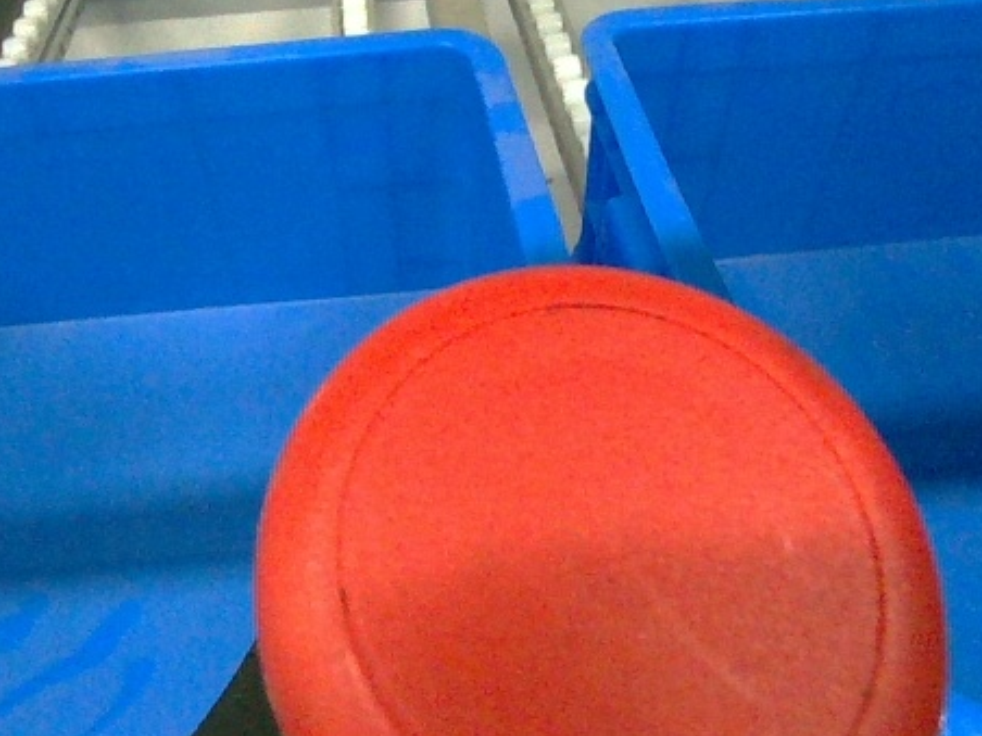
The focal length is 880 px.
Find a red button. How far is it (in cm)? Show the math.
Location: (600, 537)
Edge pixels: (259, 538), (926, 538)
Apparent span = 926 - 259 = 667 px
Physical span: about 5.2 cm
Distance = focal length * physical span / apparent span = 880 * 5.2 / 667 = 6.9 cm
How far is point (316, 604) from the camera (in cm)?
6.5
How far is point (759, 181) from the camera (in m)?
0.47
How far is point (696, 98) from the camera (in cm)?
42.6
